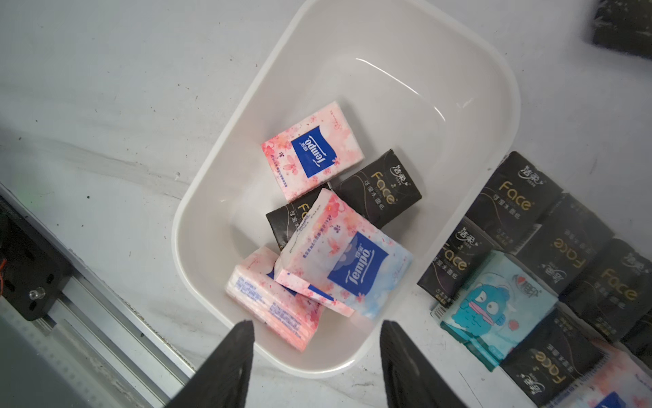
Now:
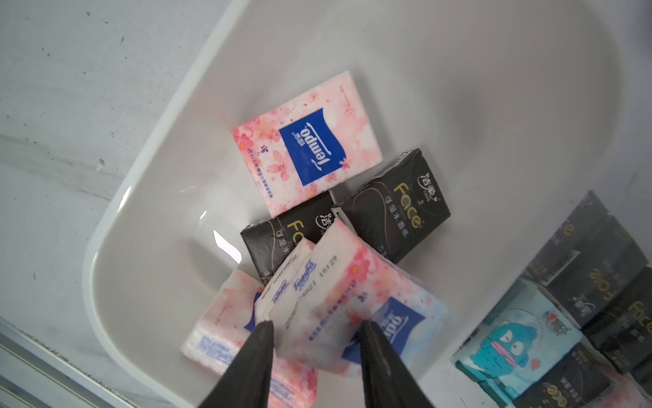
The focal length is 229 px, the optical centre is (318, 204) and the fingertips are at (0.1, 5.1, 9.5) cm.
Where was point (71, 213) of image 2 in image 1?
[157, 209]
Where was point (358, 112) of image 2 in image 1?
[343, 126]
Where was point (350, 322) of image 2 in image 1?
[332, 250]
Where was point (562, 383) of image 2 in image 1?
[549, 350]
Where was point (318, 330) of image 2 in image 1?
[308, 251]
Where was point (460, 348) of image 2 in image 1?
[444, 311]
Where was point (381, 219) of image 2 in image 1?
[361, 196]
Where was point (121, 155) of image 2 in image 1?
[191, 168]
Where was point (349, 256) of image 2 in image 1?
[326, 201]
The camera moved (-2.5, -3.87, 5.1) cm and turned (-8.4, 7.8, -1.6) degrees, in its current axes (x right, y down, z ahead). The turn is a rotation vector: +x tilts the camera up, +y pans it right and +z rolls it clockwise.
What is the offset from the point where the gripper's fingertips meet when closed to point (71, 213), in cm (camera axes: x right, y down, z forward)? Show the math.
In image 1: (157, 209)
Lens distortion: small
With the camera's turn undone = (157, 209) rotated by (8.4, -7.8, 1.6) degrees = (104, 168)
Parallax in y = 168 - 213 = -45 px
Pixels from centre = 168 - 204 = -36 px
Depth = (focal length * move down - pixels from centre * move ahead) / parallax = (229 * (-3.87) - (-36) * 5.1) / (-45) = (-886.23 - (-183.6)) / (-45) = -702.63 / (-45) = 15.6 cm
Right of the camera = (x - centre x) * depth / focal length = (71 - 318) * 15.6 / 229 = -16.8 cm
Down from the camera = (y - centre y) * depth / focal length = (213 - 204) * 15.6 / 229 = 0.6 cm
Offset = (right, down, depth) - fingertips = (-16.8, 0.6, 15.6) - (0.1, 5.1, 9.5) = (-16.9, -4.5, 6.1) cm
Between the fingers? no
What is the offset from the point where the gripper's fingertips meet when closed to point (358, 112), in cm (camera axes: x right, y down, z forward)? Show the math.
In image 1: (343, 126)
Lens distortion: small
With the camera's turn undone = (343, 126) rotated by (8.4, -7.8, 1.6) degrees = (315, 87)
Parallax in x = 315 - 358 = -43 px
Pixels from centre = 315 - 318 = -3 px
Depth = (focal length * move right - pixels from centre * move ahead) / parallax = (229 * (-2.5) - (-3) * 5.1) / (-43) = (-572.5 - (-15.3)) / (-43) = -557.2 / (-43) = 13.0 cm
Right of the camera ~ 2.3 cm
Down from the camera ~ -4.9 cm
Offset = (right, down, depth) - fingertips = (2.3, -4.9, 13.0) - (0.1, 5.1, 9.5) = (2.2, -10.0, 3.5) cm
Between the fingers? no
